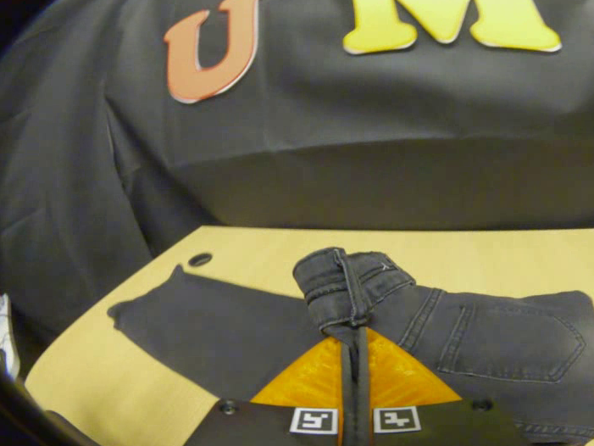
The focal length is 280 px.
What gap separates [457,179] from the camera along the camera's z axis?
0.436 metres

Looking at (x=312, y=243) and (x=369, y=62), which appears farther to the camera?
(x=312, y=243)

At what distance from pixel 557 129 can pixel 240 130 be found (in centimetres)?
64.4

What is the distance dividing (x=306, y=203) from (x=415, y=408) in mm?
549

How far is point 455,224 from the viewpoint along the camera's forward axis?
49.4cm

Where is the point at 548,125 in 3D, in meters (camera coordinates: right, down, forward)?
(0.430, -0.201, 0.293)

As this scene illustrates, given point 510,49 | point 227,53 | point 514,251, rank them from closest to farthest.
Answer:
point 510,49
point 514,251
point 227,53

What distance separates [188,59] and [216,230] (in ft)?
1.726

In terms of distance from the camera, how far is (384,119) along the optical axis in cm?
43.3

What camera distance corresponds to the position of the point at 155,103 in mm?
586

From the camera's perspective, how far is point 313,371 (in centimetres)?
9.7

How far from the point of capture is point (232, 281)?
1.672 ft

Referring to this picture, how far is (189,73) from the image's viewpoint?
527 mm

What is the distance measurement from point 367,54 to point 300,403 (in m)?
0.529

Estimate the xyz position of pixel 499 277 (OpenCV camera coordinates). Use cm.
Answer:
(32.1, 10.4, 34.1)

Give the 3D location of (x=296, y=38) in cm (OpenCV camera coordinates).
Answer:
(-2.5, -40.9, 42.1)

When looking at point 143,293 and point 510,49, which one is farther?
point 143,293

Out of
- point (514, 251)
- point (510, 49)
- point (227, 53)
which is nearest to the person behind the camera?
point (510, 49)

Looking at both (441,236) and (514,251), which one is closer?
(514,251)

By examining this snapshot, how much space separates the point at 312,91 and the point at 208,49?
30.4 cm

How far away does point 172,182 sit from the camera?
0.674 m

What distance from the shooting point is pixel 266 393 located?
8.3 centimetres

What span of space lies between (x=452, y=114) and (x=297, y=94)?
29.3 centimetres
